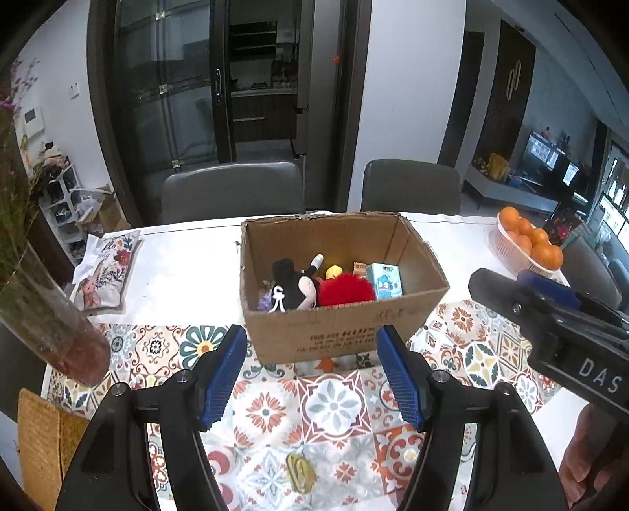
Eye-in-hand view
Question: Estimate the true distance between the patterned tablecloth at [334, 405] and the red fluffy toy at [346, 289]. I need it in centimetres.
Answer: Just about 16.1 cm.

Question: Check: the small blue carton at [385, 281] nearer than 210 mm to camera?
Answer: No

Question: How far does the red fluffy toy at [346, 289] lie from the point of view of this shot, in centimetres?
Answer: Depth: 30.6 cm.

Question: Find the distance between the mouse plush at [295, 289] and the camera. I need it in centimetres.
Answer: About 27.4 cm.

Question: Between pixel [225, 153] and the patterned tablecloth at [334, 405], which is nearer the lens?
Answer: Pretty sure it's the patterned tablecloth at [334, 405].

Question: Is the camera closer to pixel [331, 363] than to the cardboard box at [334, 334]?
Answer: No

